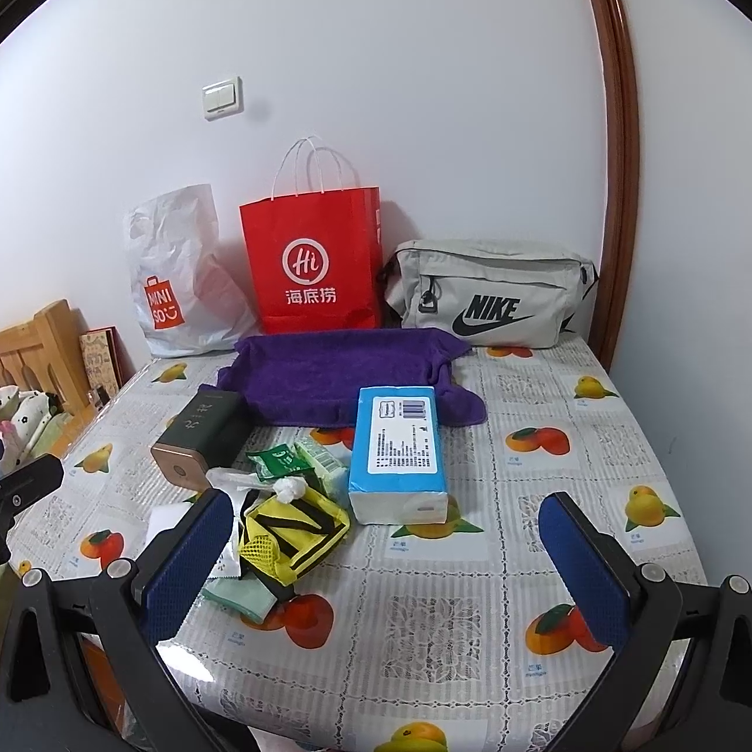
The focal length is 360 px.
Q: Grasp planning: width of the small carton located at 396,465, in cm? Just the number.
A: 8.6
Q: Guess how far the small carton located at 396,465 is from the lens. Measure in cm. Just the number.
A: 32.9
Q: Tell which is farther away: the grey Nike bag located at 481,290 or the green snack packet located at 276,462.
A: grey Nike bag
